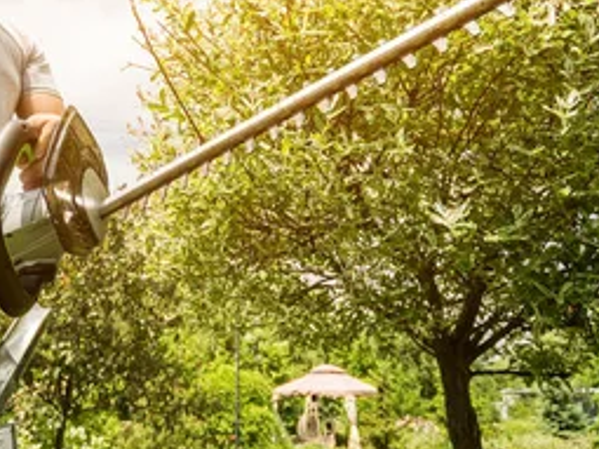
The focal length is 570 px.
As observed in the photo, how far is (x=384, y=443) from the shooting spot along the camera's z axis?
21484 millimetres

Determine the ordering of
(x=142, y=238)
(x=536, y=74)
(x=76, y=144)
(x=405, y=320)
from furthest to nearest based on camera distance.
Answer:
(x=142, y=238)
(x=405, y=320)
(x=536, y=74)
(x=76, y=144)

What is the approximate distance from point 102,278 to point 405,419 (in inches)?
638

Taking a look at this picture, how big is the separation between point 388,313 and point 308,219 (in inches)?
45.9

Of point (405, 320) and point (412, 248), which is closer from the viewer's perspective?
point (412, 248)

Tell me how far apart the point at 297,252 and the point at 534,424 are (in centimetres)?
2263

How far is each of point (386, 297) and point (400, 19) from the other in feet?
8.15

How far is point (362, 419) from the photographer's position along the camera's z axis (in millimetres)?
23115

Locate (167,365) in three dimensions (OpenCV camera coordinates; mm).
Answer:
(-1906, 1920, 8305)

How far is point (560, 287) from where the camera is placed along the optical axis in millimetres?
4785

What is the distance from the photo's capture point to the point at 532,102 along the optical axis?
14.0 feet

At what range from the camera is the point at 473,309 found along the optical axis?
242 inches

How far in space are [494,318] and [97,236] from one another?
5297mm

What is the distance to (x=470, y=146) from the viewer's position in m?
4.75

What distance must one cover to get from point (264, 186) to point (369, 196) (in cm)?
100

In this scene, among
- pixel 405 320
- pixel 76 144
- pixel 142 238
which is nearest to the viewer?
pixel 76 144

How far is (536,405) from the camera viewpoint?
29085 mm

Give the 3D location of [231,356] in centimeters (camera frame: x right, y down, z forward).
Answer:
(-303, 527, 2491)

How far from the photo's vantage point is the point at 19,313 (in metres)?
1.36

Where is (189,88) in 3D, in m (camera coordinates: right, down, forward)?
(-1.07, -1.32, 5.27)

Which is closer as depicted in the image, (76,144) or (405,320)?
(76,144)

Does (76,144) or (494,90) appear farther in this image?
(494,90)

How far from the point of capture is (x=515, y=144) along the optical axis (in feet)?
14.5
